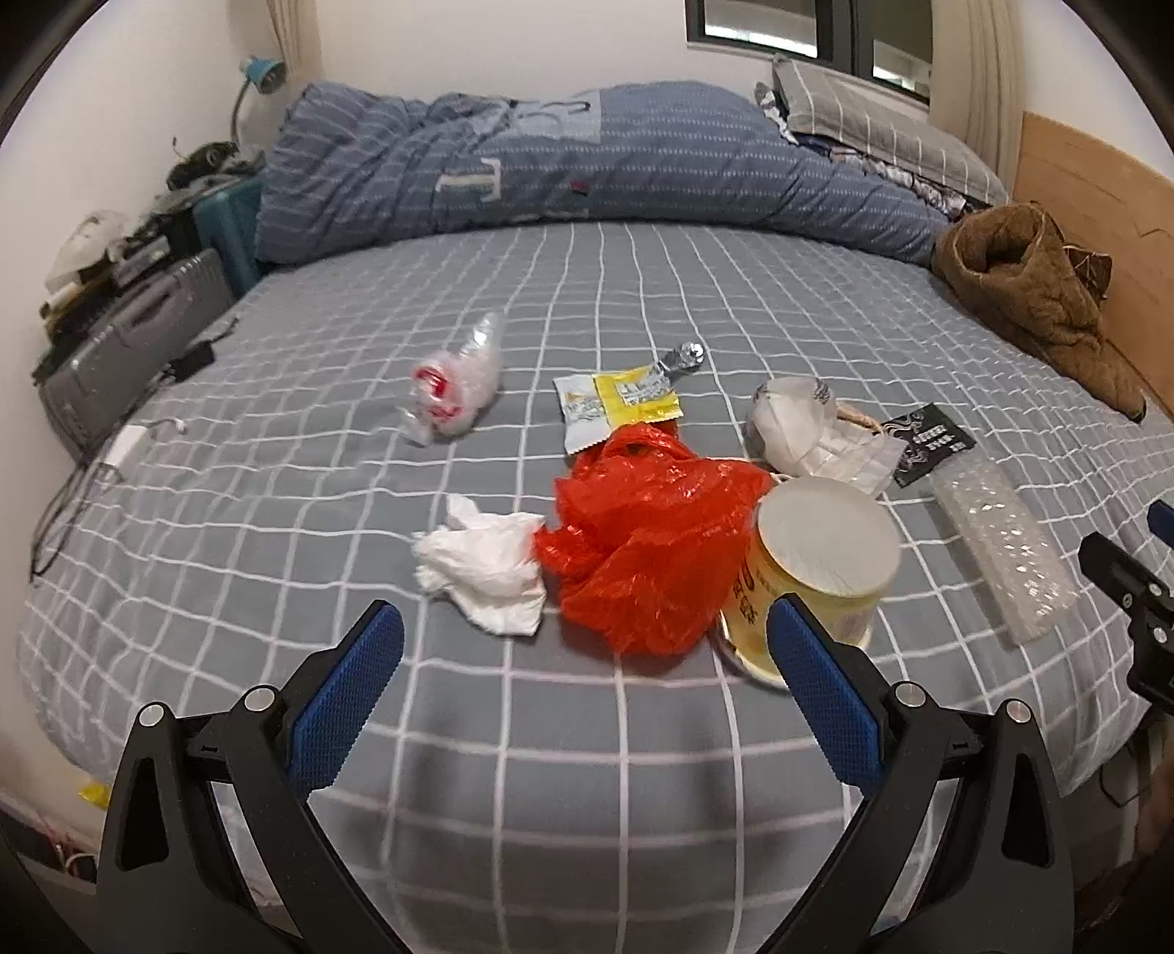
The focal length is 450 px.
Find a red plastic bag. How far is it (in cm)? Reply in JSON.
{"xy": [645, 535], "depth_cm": 16.7}
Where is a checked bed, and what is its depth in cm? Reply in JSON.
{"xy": [293, 455], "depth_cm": 30.6}
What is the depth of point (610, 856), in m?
0.13
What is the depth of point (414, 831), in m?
0.14
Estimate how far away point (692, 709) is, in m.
0.17
